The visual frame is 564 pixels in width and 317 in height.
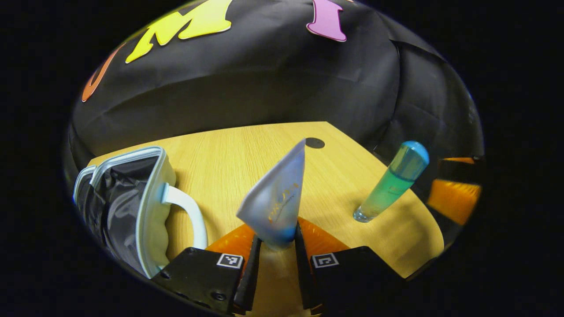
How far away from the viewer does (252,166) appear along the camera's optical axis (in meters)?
0.263

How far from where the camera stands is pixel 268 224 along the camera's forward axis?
0.080m

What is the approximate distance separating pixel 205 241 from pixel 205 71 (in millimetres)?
386

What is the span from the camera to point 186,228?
0.139 meters

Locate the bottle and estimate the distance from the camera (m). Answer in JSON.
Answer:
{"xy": [391, 183], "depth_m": 0.108}

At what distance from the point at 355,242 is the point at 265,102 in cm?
41.0

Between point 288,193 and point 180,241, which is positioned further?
point 180,241

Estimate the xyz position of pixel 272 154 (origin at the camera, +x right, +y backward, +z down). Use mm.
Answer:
(-19, -298, -14)

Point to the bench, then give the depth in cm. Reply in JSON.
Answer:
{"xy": [246, 154], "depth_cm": 29.0}

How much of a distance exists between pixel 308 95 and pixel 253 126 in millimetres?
199

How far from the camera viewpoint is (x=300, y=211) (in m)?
0.189

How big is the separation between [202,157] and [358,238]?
13.19 inches

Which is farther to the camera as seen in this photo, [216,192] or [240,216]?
[216,192]

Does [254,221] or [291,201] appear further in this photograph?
[291,201]

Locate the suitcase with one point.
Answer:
(152, 206)

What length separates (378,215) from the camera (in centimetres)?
17.5

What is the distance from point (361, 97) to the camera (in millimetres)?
425

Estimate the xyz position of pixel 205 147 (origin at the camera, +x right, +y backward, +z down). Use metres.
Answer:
(-0.183, -0.301, -0.035)

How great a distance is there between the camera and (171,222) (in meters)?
0.140

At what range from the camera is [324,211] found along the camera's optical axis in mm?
190

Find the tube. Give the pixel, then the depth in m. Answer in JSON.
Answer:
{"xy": [275, 202], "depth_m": 0.081}
